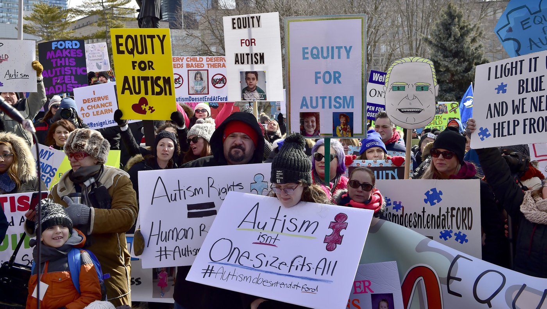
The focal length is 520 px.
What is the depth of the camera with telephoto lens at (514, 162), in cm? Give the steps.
Edge pixels: (505, 160), (529, 160)
Actual span ≈ 19.6 cm
Span in the image = 529 − 505 = 24 px
Depth = focal length × actual span ÷ span in the image = 520 × 19.6 ÷ 24 = 424.7 cm
